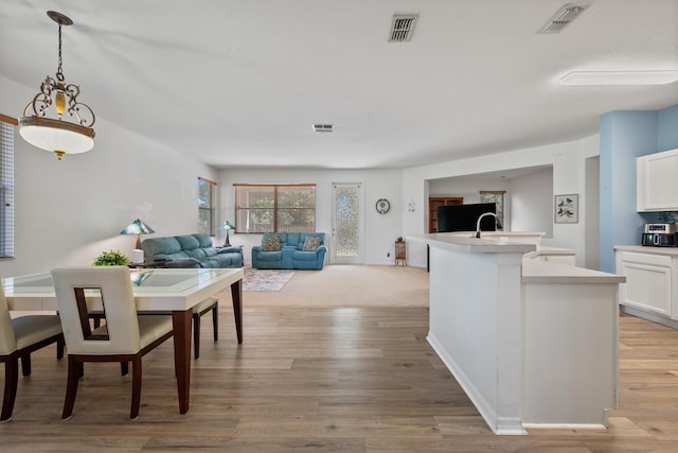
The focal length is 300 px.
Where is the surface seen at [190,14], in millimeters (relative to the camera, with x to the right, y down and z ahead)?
(-1007, -1434, 2012)

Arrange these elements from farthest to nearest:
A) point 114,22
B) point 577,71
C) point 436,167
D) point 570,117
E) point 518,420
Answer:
point 436,167
point 570,117
point 577,71
point 114,22
point 518,420

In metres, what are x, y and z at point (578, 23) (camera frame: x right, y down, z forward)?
(1.70, -1.43, 2.11)

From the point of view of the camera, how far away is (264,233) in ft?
26.6

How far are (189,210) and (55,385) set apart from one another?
4.84m

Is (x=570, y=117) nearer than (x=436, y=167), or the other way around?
(x=570, y=117)

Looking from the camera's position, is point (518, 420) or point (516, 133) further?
point (516, 133)

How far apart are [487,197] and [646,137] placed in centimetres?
459

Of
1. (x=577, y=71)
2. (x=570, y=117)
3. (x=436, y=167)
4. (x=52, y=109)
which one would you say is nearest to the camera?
(x=577, y=71)

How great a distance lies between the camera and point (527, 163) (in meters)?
5.78

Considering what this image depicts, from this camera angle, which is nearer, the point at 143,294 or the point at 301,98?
the point at 143,294

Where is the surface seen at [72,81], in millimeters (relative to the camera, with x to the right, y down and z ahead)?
(-2664, -1451, 2973)

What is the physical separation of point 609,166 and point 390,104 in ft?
9.79

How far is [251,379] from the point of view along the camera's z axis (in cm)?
220

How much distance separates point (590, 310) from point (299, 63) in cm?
275

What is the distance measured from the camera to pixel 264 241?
24.6 ft

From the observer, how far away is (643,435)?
1613mm

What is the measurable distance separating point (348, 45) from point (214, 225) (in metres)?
6.66

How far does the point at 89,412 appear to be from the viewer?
71.5 inches

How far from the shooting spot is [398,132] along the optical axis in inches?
182

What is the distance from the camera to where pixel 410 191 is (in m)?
7.87

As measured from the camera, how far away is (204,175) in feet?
23.7

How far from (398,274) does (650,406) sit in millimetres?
4778
